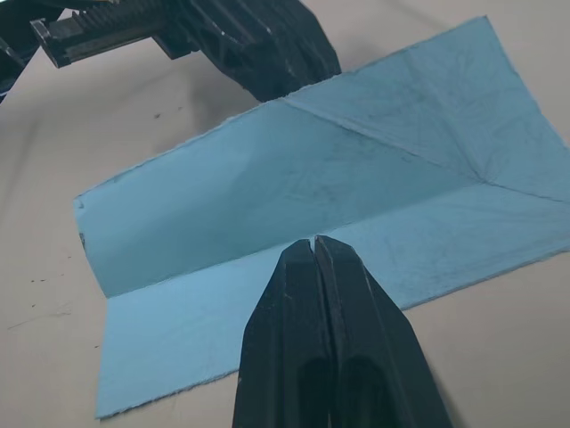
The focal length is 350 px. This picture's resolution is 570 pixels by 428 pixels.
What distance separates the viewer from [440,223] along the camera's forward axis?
108 millimetres

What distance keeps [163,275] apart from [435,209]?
0.312 feet

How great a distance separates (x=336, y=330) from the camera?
0.203 ft

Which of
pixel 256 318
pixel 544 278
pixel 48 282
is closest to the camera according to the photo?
pixel 256 318

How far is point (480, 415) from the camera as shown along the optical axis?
81 mm

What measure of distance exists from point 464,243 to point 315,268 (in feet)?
0.173

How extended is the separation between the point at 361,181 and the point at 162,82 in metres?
0.152

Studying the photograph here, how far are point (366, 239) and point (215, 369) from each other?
0.061 metres

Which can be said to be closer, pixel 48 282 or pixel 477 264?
pixel 477 264

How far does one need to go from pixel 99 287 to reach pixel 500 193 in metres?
0.143

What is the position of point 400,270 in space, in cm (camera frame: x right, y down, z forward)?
(3.5, 1.7, 10.4)

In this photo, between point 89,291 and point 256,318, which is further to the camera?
point 89,291

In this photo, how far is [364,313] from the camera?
6.5cm

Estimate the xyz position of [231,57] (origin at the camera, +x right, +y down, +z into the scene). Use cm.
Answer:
(-1.7, -5.0, 11.1)

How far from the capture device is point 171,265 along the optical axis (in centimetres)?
12.1

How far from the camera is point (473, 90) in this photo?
116mm

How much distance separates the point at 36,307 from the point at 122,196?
5.9cm

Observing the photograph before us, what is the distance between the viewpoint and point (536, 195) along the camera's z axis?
10.6 centimetres

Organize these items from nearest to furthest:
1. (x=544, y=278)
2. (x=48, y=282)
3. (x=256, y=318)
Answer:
(x=256, y=318)
(x=544, y=278)
(x=48, y=282)

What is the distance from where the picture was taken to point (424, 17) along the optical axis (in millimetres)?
181

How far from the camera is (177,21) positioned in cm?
12.7

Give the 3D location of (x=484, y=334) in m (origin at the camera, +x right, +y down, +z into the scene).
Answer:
(0.053, 0.033, 0.091)

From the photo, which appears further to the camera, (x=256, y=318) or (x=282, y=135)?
(x=282, y=135)
